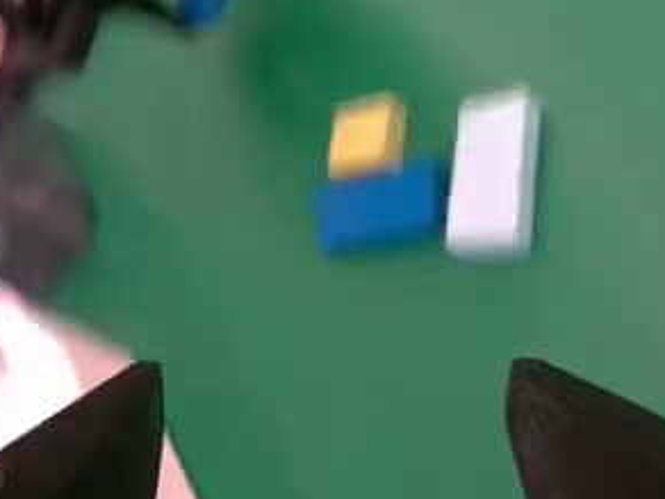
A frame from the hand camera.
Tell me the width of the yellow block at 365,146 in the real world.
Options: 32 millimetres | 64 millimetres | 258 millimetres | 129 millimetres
32 millimetres
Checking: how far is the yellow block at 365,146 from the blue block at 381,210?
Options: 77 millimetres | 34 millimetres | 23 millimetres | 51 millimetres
34 millimetres
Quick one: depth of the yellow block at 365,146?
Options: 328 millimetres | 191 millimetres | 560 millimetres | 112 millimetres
328 millimetres
